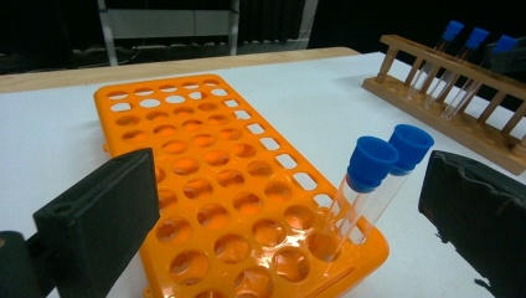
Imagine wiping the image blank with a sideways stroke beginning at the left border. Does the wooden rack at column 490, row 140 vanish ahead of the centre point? No
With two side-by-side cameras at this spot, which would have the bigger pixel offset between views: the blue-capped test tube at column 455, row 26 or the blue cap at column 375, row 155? The blue cap
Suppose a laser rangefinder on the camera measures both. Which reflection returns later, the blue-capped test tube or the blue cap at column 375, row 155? The blue-capped test tube
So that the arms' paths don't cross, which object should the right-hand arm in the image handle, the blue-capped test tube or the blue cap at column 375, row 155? The blue-capped test tube
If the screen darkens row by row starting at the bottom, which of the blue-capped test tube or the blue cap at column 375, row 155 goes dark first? The blue cap
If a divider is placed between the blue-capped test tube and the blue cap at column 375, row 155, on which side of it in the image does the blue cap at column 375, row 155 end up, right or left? Left
